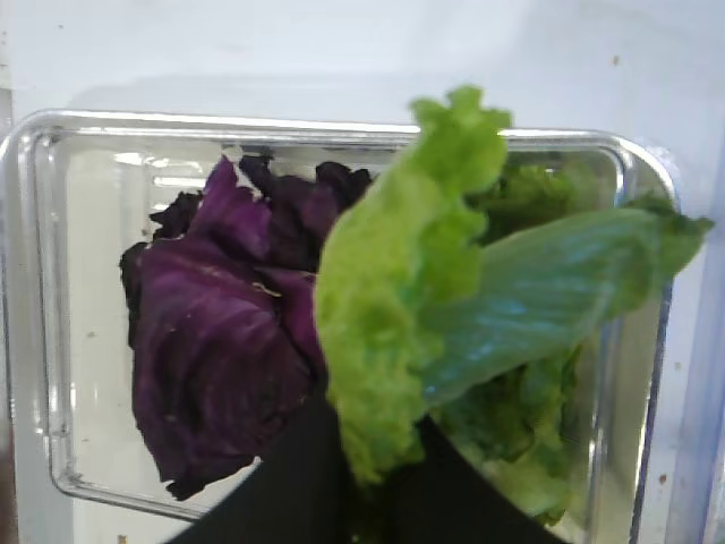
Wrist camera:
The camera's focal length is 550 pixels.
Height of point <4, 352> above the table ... 2.3 centimetres
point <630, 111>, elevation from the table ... 0.0 centimetres
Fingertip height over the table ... 9.9 centimetres
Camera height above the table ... 20.9 centimetres
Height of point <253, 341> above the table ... 4.1 centimetres
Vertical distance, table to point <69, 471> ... 0.0 centimetres
